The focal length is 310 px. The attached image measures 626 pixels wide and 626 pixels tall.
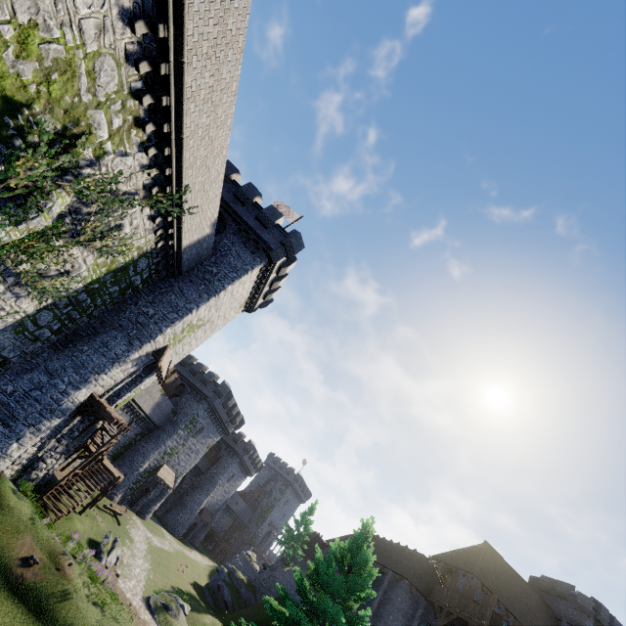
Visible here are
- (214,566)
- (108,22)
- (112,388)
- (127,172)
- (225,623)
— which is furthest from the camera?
(214,566)

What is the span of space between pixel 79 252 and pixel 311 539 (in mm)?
53570

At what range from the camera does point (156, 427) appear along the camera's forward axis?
125ft

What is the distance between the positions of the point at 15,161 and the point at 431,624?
42.4m

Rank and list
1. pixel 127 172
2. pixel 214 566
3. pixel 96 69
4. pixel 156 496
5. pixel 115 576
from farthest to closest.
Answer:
pixel 214 566
pixel 156 496
pixel 115 576
pixel 127 172
pixel 96 69

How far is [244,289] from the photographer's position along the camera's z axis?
2519 centimetres

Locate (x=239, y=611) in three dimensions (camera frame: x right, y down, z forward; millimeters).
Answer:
(-7594, 30729, 32188)

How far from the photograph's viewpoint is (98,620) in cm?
1379

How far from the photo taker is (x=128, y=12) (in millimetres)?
8039

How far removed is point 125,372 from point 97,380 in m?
2.44

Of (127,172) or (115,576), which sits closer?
(127,172)

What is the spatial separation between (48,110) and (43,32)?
182cm

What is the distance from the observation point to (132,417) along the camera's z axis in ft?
108

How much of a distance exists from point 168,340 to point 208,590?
3467cm

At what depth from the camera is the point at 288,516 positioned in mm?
78812

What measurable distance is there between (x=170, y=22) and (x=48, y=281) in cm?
1076

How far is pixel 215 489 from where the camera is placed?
2111 inches

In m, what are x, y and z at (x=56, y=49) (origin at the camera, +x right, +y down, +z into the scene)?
(-6.18, -6.35, 7.54)

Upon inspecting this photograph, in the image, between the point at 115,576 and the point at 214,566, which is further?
the point at 214,566

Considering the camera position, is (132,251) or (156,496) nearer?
(132,251)

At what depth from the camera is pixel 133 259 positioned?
53.7 feet

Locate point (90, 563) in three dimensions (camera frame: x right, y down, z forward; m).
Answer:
(-12.19, 13.74, 17.14)

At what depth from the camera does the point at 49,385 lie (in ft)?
50.2
